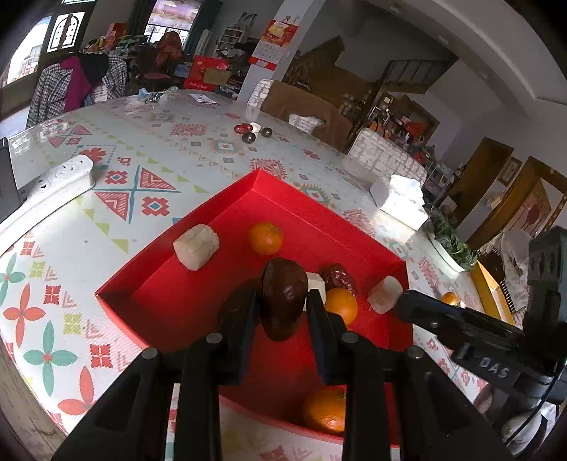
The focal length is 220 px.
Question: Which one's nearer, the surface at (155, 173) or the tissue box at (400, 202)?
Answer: The surface at (155, 173)

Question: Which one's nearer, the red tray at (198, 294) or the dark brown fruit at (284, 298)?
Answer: The dark brown fruit

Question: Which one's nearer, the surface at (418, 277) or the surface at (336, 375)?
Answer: The surface at (336, 375)

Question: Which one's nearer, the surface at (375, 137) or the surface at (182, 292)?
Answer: The surface at (182, 292)

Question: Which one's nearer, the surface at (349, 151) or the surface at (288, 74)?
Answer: The surface at (349, 151)

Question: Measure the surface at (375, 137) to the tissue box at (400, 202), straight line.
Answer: Roughly 56.6 centimetres

